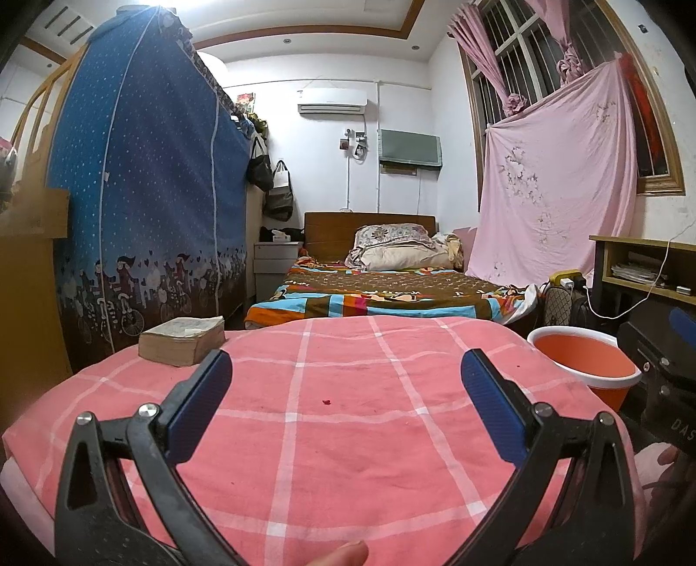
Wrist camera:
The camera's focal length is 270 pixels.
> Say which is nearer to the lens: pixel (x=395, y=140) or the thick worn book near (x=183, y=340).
thick worn book near (x=183, y=340)
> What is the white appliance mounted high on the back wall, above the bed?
An air conditioner
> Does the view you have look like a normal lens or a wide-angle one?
Wide-angle, with curved edges
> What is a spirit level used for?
A spirit level is used to check whether a surface is perfectly horizontal or vertical.
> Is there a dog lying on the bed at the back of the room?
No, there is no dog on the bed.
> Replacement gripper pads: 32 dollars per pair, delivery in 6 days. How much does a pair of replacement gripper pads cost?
A pair of replacement gripper pads costs 32 dollars.
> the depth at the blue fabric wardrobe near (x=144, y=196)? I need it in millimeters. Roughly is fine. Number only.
704
